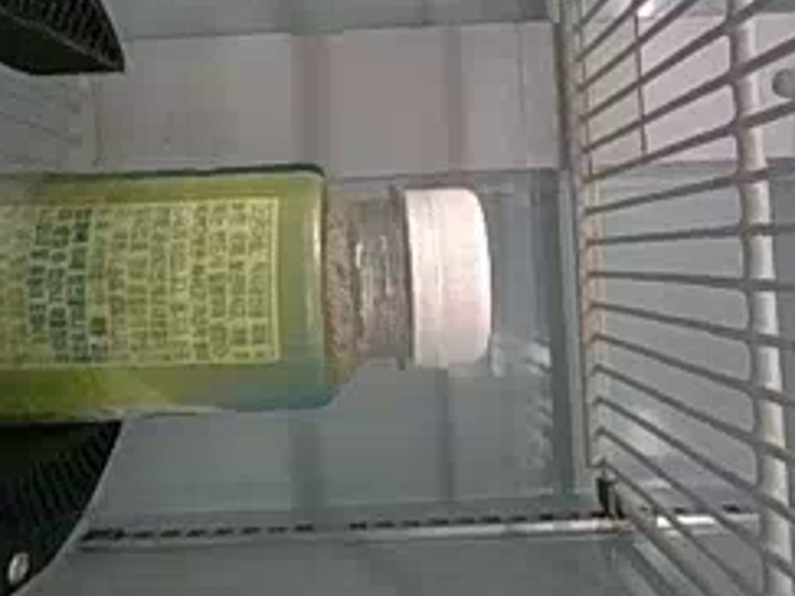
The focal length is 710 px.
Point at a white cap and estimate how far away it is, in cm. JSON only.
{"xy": [446, 217], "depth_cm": 15.0}
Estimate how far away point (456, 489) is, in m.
0.421
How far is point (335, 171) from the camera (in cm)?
40.3
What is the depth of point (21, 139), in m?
0.402
